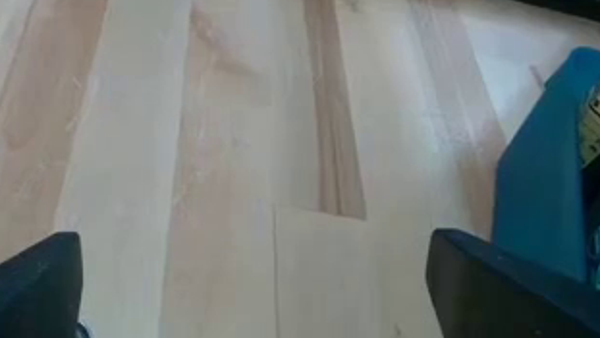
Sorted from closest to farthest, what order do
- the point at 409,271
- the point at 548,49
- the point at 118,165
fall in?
the point at 118,165
the point at 409,271
the point at 548,49

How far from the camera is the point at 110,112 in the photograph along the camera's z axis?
0.269 metres

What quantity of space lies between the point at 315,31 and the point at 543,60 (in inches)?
6.22

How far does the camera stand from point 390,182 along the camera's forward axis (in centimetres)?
30.4

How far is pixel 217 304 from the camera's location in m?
0.232

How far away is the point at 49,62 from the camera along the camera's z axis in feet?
0.902

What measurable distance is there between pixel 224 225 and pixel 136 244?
3.9 centimetres

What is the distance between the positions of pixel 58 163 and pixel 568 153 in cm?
20.1

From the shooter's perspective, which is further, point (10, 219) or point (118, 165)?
point (118, 165)

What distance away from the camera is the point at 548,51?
43.1cm

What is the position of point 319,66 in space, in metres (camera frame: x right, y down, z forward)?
(0.009, -0.055, 0.341)

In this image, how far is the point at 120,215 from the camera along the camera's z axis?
240 millimetres

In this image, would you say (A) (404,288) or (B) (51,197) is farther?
(A) (404,288)

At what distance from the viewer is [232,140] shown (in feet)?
0.936

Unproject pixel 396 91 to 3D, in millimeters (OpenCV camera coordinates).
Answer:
(51, -42, 350)

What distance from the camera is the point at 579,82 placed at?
29.0 cm

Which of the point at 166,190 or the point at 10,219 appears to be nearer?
the point at 10,219

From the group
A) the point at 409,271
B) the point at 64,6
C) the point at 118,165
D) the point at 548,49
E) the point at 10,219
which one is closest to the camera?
the point at 10,219

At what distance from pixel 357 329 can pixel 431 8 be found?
24.4 centimetres

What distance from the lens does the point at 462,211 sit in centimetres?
30.9

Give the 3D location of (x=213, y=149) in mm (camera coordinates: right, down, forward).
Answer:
(-39, -9, 278)

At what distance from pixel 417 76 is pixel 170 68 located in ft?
0.474

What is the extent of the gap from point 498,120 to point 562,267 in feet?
0.501
